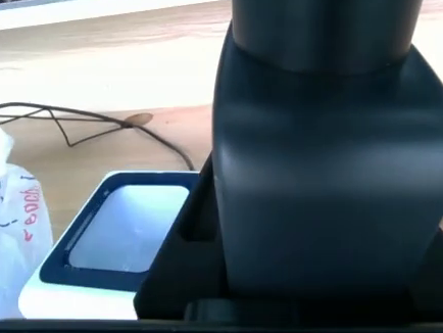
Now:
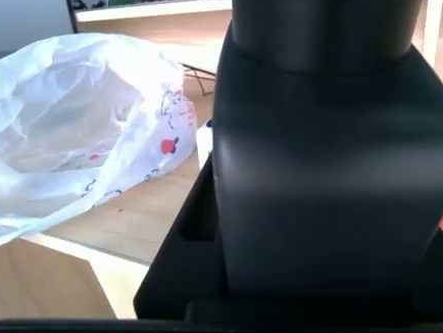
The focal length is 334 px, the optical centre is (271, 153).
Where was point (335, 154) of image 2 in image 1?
on the gripper
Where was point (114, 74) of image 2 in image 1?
out of view
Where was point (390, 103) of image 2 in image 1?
on the gripper
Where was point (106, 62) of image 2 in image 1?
out of view
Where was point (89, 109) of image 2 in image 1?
out of view
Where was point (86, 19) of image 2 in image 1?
out of view
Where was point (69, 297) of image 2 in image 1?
out of view
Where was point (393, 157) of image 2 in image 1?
on the gripper
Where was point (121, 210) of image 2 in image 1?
out of view
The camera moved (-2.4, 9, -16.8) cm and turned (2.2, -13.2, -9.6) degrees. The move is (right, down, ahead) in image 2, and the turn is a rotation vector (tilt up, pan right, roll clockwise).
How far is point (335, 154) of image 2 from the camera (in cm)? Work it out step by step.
In image 1: it moves with the camera, so can't triangulate
Depth ≈ 5.0 cm
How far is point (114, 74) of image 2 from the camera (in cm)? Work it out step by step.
In image 1: out of view, so can't triangulate
Depth ≈ 52.2 cm
